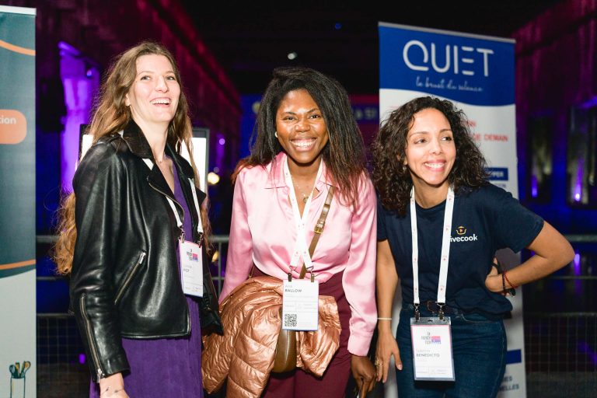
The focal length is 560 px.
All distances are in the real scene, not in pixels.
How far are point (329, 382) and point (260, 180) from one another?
0.85 metres

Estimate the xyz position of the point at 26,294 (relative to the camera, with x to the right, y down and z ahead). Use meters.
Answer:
(-1.46, 0.51, 3.03)

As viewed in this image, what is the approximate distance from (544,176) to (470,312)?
40.0 ft

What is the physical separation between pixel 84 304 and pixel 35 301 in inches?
66.4

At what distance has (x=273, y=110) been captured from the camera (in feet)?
7.79

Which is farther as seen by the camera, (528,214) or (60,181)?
(60,181)

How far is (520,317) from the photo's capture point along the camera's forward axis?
3.78m

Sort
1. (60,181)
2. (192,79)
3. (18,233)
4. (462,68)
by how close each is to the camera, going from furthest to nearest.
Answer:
(192,79) > (60,181) > (462,68) > (18,233)

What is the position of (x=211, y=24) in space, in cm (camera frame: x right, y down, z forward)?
(-180, -360, 1161)

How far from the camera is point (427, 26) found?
35.9 ft

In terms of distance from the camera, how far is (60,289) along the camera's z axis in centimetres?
775

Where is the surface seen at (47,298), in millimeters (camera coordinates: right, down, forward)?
(-3091, 1231, 6945)

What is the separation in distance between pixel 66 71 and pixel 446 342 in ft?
20.7

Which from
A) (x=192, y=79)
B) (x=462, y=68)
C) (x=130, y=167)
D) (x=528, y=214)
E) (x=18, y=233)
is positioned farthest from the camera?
(x=192, y=79)

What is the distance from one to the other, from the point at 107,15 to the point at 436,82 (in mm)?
4635

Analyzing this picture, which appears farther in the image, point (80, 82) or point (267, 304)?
point (80, 82)

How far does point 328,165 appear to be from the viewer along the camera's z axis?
7.60ft

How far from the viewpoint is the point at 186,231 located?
1.89 meters

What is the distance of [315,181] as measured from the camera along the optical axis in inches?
91.4

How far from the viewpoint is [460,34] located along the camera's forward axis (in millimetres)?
3729

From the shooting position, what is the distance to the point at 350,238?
2.26 meters

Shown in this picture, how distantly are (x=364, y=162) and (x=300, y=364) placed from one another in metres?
0.86
